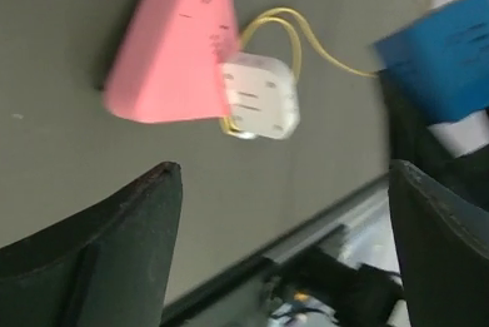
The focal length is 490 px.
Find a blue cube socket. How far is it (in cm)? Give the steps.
Location: (455, 62)
Endpoints: (432, 13), (483, 109)
Size in the image = √((483 − 432)² + (109 − 13)²) = 109 px
Actual size ≈ 6.0 cm
Depth = focal length × actual size / size in the image = 490 × 6.0 / 109 = 27.0 cm
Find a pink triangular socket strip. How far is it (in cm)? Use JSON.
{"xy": [164, 78], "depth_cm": 32.0}
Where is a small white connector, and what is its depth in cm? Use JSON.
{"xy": [258, 83], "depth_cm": 35.6}
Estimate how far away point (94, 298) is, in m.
0.08
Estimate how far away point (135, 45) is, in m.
0.31
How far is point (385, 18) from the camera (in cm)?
65.6
